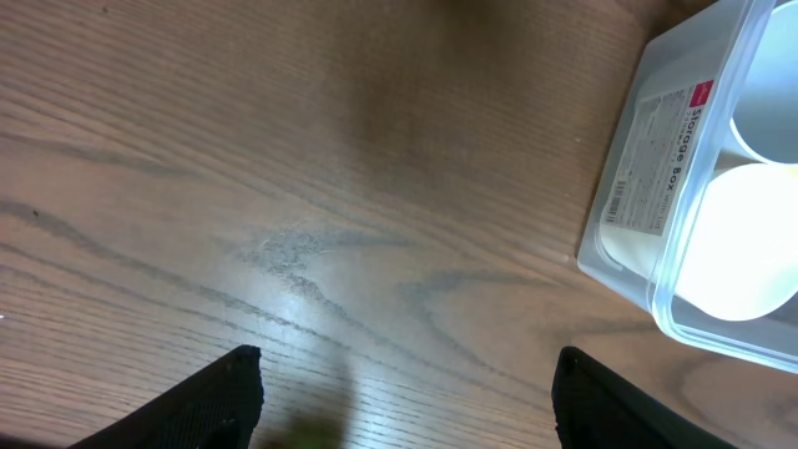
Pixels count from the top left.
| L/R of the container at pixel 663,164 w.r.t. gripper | Right |
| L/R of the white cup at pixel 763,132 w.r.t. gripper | Right |
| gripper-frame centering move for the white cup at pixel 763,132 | Right by 18.7 cm and up by 2.4 cm |
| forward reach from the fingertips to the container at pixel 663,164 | 12.5 cm |
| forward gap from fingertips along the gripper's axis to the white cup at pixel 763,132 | 14.0 cm |
